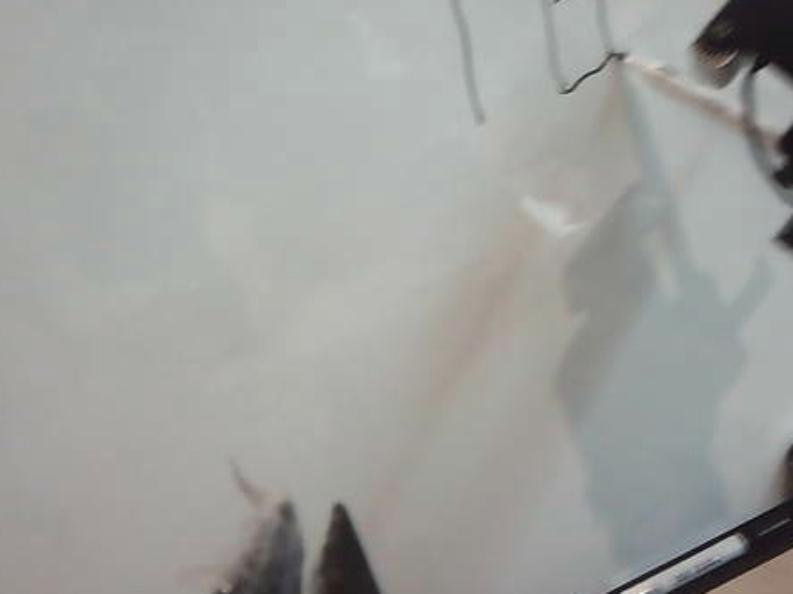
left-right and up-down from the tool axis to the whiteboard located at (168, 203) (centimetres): 12.4 to the left and 14.9 down
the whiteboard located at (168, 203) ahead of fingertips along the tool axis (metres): 0.355
